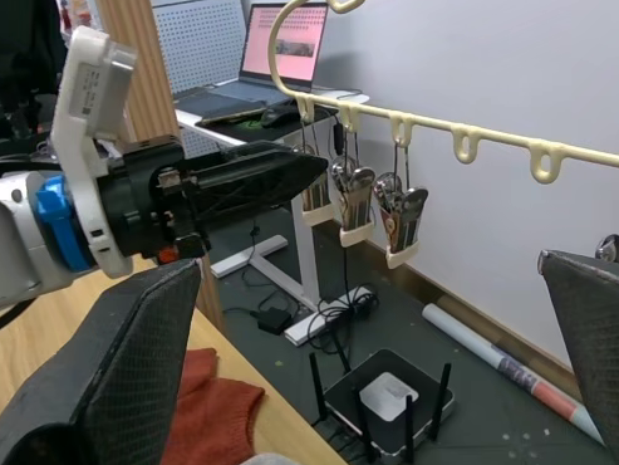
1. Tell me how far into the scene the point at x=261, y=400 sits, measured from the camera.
42.0 centimetres.
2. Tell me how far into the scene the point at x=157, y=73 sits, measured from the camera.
47.4 centimetres.
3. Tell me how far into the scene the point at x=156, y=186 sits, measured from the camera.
24.5 centimetres.
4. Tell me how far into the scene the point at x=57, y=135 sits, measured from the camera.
22.4 centimetres.
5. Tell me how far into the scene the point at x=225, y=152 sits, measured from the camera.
26.2 centimetres.
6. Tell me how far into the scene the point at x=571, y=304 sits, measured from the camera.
9.5 centimetres.
